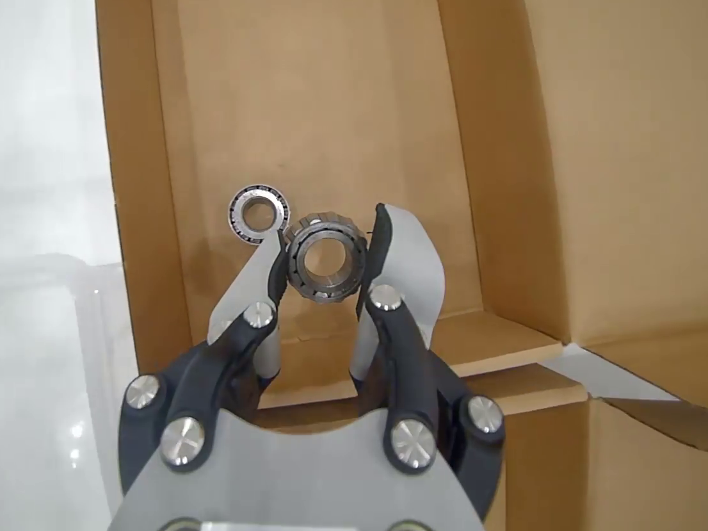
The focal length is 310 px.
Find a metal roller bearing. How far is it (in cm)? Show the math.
Pixel: (335, 287)
Edge pixels: (324, 213), (330, 302)
Size in the image = √((330 − 324)² + (302 − 213)²) = 89 px
Physical size ≈ 3.7 cm
Distance from the camera = focal length × physical size / size in the image = 310 × 3.7 / 89 = 12.9 cm
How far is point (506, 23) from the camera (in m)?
0.154
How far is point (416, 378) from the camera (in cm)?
7.0
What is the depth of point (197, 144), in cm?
20.3
